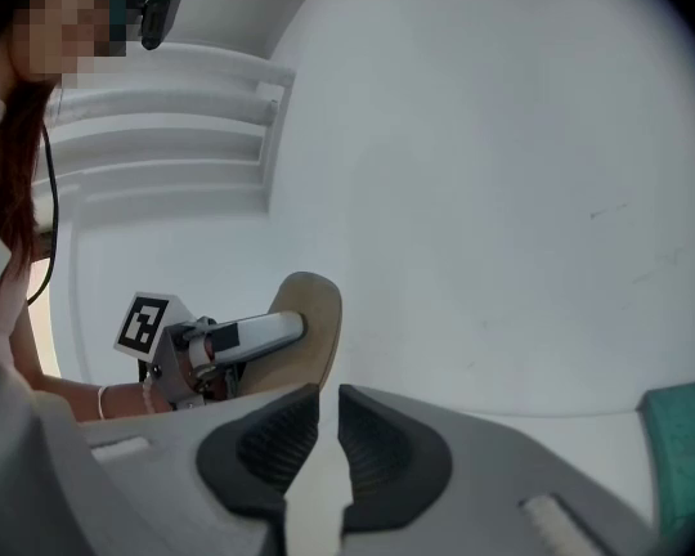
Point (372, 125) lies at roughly 17.6 inches from the camera.
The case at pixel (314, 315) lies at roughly 7.4 inches from the camera.
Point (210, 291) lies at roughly 30.1 inches from the camera.
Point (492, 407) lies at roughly 11.9 inches from the camera.
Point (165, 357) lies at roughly 4.5 inches from the camera.
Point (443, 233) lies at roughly 14.7 inches from the camera.
